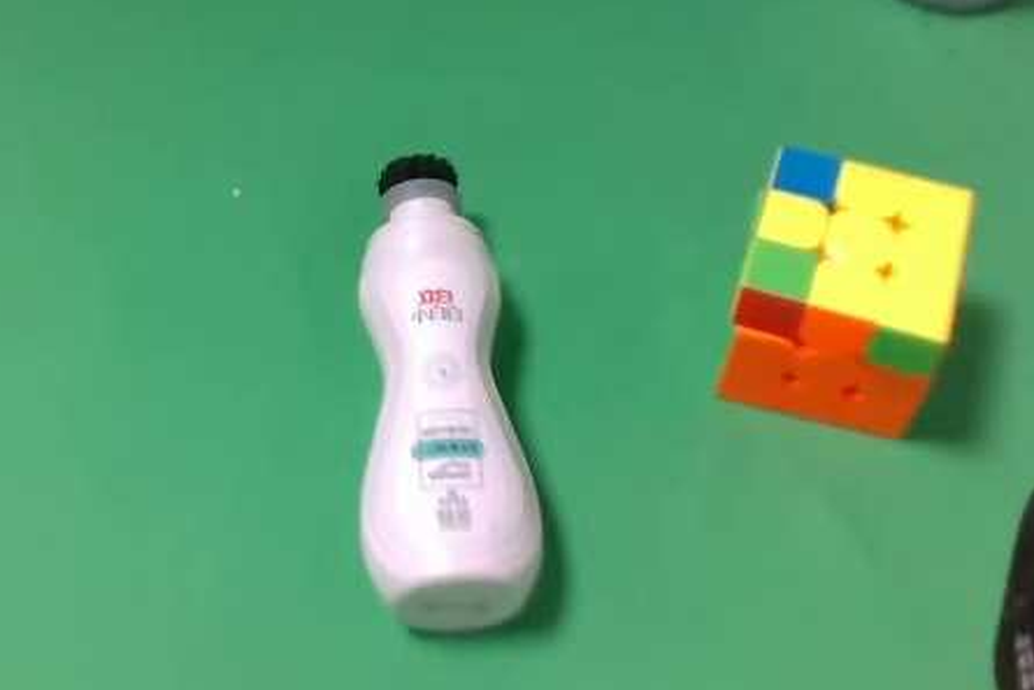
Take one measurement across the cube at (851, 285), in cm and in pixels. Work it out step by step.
Physical size ~ 6.3 cm
Endpoints: (820, 419), (879, 169)
Size in pixels = sqrt((879 - 820)**2 + (419 - 169)**2) = 257 px
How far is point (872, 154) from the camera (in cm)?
41.4
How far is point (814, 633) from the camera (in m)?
0.314
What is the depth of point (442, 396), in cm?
33.1
